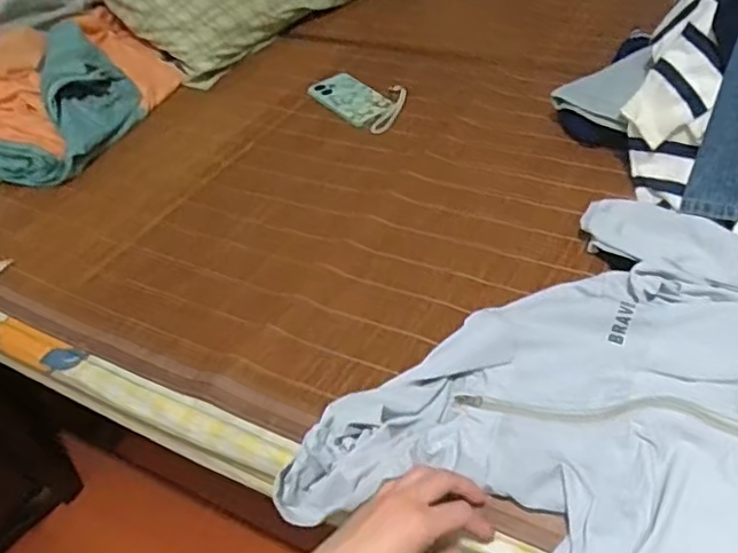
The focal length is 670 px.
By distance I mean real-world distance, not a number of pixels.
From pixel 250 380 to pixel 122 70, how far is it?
713 millimetres

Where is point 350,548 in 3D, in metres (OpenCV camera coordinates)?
(-0.011, 0.185, 0.469)

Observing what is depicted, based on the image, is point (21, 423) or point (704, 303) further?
point (21, 423)

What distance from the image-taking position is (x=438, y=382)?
24.76 inches

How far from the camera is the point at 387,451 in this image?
56.9cm

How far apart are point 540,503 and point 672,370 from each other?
187mm

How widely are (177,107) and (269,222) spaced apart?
40.3 cm

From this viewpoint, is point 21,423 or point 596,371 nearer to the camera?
point 596,371

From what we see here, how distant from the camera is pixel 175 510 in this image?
1327mm

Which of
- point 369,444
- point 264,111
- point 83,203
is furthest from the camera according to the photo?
point 264,111

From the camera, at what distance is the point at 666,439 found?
21.15 inches

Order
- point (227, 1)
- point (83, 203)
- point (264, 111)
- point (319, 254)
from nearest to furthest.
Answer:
1. point (319, 254)
2. point (83, 203)
3. point (264, 111)
4. point (227, 1)

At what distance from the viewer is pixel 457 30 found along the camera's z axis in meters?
1.246

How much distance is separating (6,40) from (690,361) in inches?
43.01

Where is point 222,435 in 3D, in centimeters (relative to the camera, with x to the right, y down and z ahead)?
(-13.7, 15.3, 67.8)

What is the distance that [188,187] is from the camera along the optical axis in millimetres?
983

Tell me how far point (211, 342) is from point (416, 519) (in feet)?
1.202

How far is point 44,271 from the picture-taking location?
2.900 ft

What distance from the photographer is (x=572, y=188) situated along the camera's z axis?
0.830 m

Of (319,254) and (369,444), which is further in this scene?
(319,254)

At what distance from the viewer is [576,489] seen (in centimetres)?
50.8

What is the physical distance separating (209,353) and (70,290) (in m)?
0.227

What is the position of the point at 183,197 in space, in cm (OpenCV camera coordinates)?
(-25.1, -11.0, 97.2)
